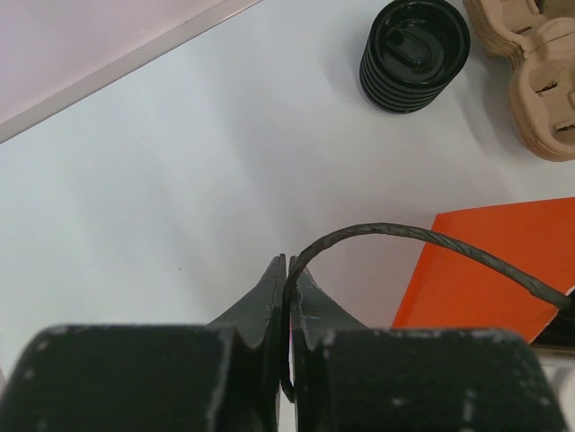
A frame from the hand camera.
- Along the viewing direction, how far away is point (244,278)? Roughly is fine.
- 39 cm
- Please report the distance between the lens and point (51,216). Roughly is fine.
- 42 cm
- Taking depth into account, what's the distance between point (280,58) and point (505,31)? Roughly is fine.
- 22 cm
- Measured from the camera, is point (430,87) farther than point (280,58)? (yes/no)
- no
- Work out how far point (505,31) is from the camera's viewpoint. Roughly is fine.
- 32 cm
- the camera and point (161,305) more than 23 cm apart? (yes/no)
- yes
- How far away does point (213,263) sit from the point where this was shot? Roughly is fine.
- 40 cm
